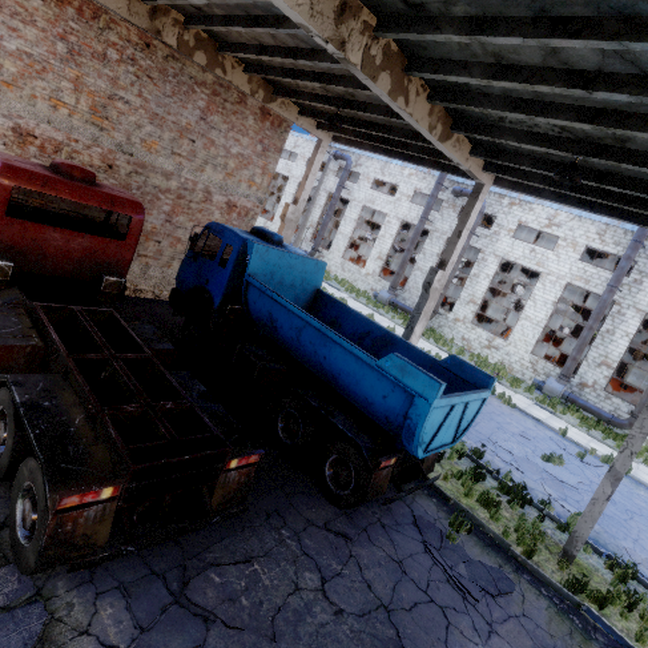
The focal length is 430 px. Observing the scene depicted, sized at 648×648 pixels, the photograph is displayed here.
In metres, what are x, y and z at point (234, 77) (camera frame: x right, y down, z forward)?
(-2.72, -7.59, 12.66)

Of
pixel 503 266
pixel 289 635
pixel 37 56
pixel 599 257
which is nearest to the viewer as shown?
pixel 289 635

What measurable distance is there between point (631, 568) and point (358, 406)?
7.76m

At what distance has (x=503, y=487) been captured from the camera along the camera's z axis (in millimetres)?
11790

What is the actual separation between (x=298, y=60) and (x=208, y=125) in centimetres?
503

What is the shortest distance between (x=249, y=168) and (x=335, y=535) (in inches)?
488

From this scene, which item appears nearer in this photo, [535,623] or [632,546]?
[535,623]

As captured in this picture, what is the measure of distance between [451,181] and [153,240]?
24830 mm

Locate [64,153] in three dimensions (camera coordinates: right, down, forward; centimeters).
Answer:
(-697, -463, 1144)

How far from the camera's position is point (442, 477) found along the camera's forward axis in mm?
11369

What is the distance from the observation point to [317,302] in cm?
1256

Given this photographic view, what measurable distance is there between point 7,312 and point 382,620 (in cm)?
787

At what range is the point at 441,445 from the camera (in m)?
8.64

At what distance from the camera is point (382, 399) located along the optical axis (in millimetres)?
8084

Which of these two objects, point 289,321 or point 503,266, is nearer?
point 289,321

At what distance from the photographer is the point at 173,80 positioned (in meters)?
12.3

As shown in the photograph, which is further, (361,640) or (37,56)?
(37,56)

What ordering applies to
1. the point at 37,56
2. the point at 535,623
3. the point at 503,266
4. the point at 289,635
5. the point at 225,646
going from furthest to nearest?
the point at 503,266 > the point at 37,56 > the point at 535,623 > the point at 289,635 > the point at 225,646

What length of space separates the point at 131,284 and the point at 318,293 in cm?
657

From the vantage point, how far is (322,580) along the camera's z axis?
22.4 ft

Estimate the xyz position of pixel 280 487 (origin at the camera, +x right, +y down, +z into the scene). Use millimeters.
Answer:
(-823, 3102, 8460)

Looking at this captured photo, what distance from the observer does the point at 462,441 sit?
14148mm

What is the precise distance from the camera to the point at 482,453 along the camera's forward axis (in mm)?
13212
